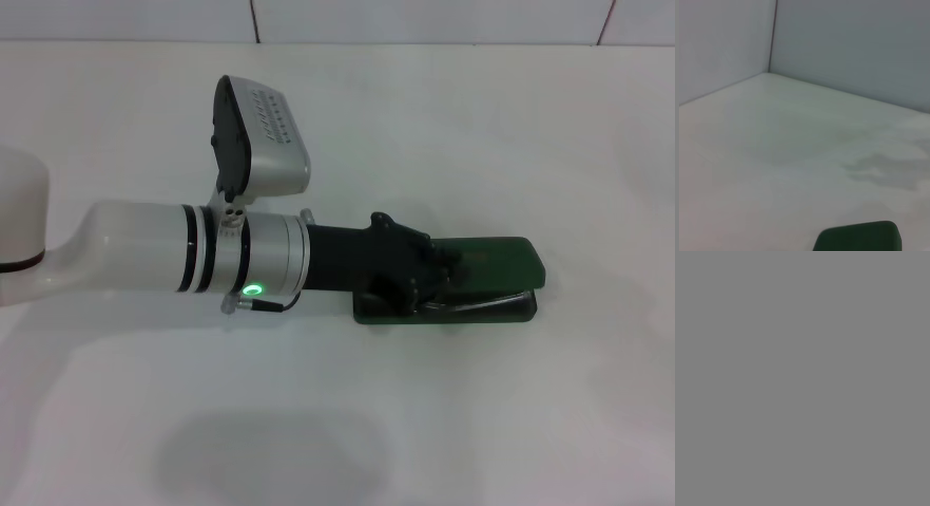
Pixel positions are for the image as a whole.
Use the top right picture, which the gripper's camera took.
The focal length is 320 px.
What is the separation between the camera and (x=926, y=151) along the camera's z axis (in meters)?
0.508

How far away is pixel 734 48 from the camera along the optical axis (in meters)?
0.614

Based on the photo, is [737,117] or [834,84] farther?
[834,84]

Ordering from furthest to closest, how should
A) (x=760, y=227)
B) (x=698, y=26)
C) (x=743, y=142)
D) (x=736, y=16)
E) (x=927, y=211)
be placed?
1. (x=736, y=16)
2. (x=698, y=26)
3. (x=743, y=142)
4. (x=927, y=211)
5. (x=760, y=227)

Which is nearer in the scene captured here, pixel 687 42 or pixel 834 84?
pixel 687 42

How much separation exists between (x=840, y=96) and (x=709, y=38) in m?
0.293

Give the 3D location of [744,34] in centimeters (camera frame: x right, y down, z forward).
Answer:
(-11.9, -17.9, 63.3)

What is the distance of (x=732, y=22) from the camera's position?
58.4 cm

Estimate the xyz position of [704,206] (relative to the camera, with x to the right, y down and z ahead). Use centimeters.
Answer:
(-9.6, 7.8, 31.0)

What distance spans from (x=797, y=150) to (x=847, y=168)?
0.239 feet

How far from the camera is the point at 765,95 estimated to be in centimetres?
61.8

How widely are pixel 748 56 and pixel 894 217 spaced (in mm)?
465

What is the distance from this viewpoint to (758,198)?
333mm

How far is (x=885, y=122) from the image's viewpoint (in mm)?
591

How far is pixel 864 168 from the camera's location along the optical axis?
424mm

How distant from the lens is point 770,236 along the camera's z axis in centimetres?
28.7

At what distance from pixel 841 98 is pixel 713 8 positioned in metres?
0.307
